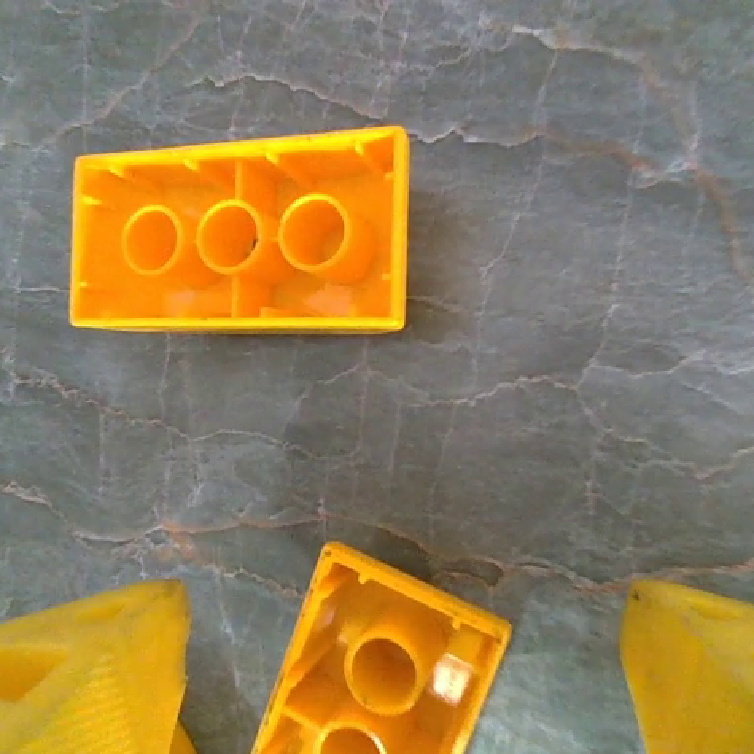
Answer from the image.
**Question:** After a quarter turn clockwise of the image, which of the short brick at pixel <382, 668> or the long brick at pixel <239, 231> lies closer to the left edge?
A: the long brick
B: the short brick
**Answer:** B

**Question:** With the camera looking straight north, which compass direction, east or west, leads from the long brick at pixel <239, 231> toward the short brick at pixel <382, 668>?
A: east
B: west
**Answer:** A

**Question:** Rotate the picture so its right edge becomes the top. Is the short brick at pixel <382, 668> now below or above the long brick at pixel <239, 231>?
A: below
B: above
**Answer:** B

